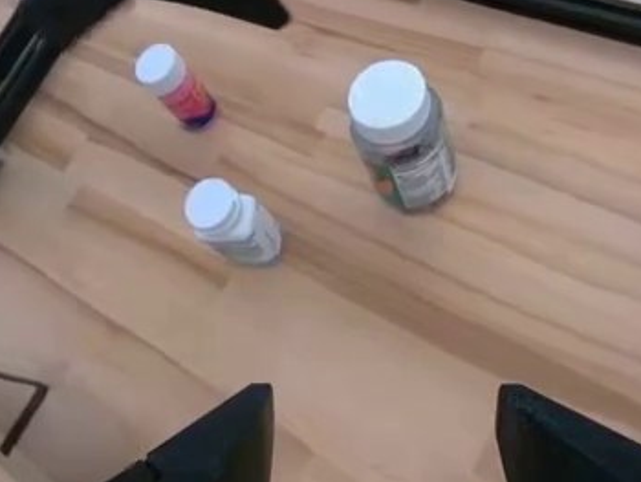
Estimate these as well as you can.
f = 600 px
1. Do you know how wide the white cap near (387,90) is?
0.051 m wide.
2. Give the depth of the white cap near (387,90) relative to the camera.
Roughly 0.369 m from the viewpoint.
